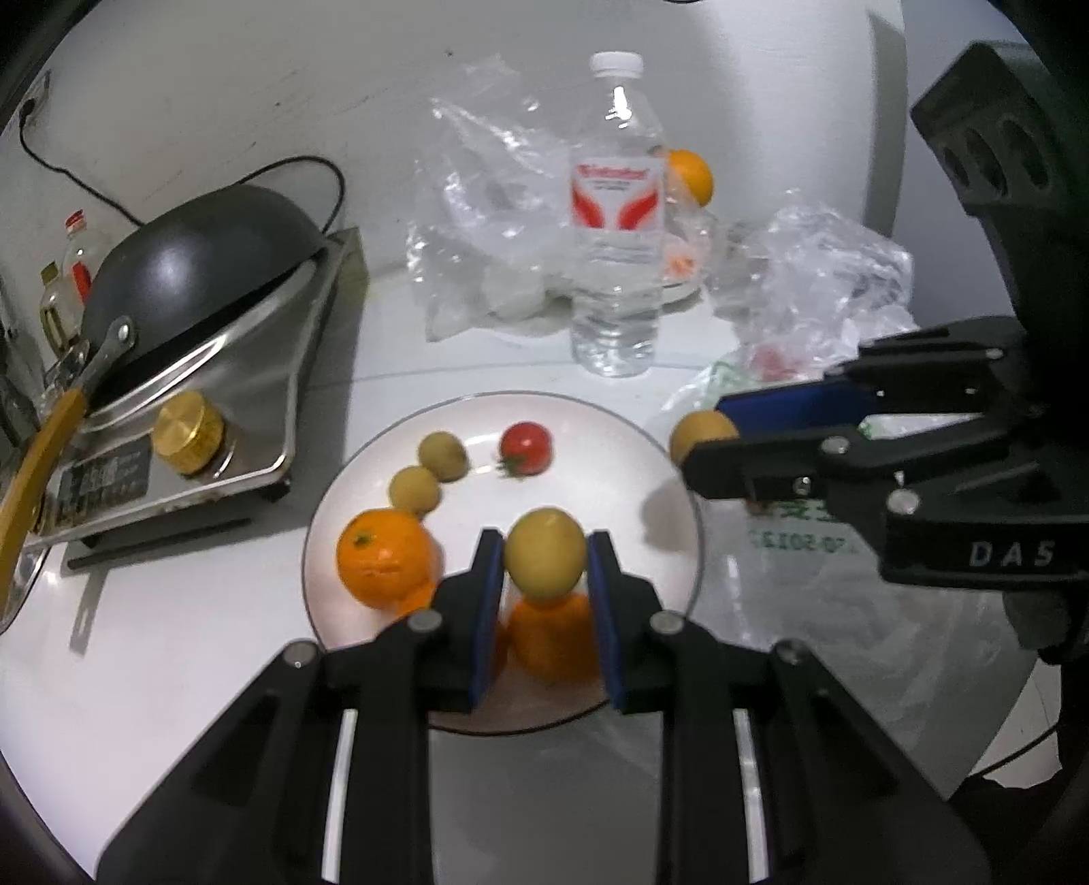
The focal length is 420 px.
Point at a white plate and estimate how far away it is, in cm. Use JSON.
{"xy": [610, 474], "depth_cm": 21.1}
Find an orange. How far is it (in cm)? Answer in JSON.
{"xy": [693, 170], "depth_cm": 41.5}
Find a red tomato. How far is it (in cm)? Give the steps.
Location: (527, 444)
Edges: (525, 422), (525, 476)
Size in the image = 476 − 422 = 54 px
Actual size ≈ 2.8 cm
Distance from the camera = focal length × actual size ÷ size in the image = 420 × 2.8 ÷ 54 = 21.8 cm
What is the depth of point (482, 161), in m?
0.244
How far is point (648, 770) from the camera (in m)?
0.115
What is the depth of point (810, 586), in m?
0.164
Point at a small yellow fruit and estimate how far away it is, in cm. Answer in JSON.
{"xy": [693, 428], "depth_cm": 12.5}
